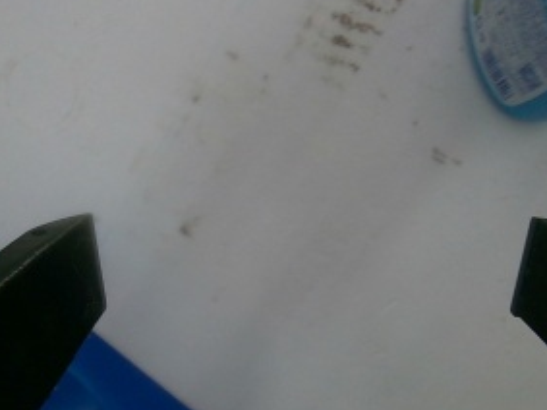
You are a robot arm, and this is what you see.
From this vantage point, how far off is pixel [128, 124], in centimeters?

It's roughly 24.7cm from the lens.

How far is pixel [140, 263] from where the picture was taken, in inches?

Depth: 9.7in.

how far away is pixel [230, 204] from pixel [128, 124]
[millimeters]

Looks like 78mm.

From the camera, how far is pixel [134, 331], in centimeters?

Around 24.6cm.

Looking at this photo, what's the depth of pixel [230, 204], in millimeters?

Roughly 238mm from the viewpoint.

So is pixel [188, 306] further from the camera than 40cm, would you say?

Nope.

